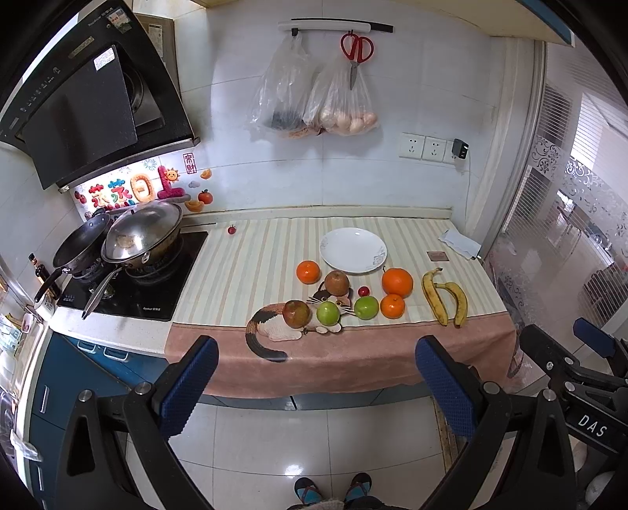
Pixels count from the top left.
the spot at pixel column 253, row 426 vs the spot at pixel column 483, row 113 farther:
the spot at pixel column 253, row 426
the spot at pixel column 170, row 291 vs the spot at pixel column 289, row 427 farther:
the spot at pixel column 289, row 427
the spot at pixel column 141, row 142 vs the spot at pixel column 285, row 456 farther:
the spot at pixel column 285, row 456
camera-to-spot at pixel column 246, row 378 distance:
53.8 centimetres
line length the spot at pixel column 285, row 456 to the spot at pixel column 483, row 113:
168.3 centimetres
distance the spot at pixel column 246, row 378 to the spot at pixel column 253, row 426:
71.5 centimetres
